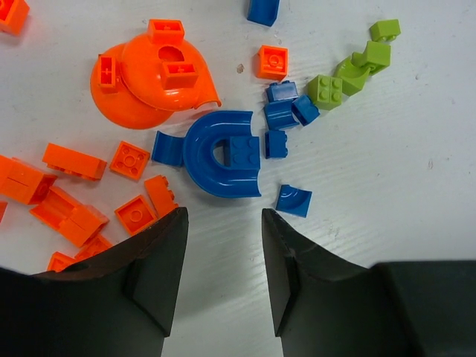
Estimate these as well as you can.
To get rid of the lime green brick @ (324,88) with a single half-width crop, which side should I cut away, left or right? Answer: right
Swinging the camera left or right would put the lime green brick @ (324,88) farther from the centre of view. Which is it? Answer: left
